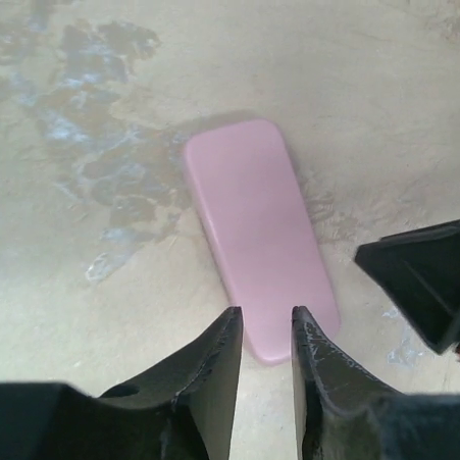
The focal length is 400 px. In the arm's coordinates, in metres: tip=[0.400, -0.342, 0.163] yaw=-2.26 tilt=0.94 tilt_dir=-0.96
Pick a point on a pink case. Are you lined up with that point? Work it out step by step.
Pink case: pixel (258, 240)
Going straight down, the gripper lands at: (205, 294)
Offset right in the image ≈ 0.029 m
Offset up in the image ≈ 0.038 m
Image right, in the arm's axes = (cos(yaw), sin(yaw)) = (cos(-2.26), sin(-2.26)) = (-0.636, -0.772)
Image up, in the arm's axes = (-sin(yaw), cos(yaw)) = (0.772, -0.636)
Move = offset right × image right + offset up × image up = 0.029 × (-0.636, -0.772) + 0.038 × (0.772, -0.636) = (0.011, -0.047) m
Target = tip + move = (0.400, -0.342) + (0.011, -0.047) = (0.411, -0.389) m
Length of the move = √(0.011² + (-0.047)²) = 0.048 m
Lined up (within 0.02 m)? 0.048 ≥ 0.02, so no
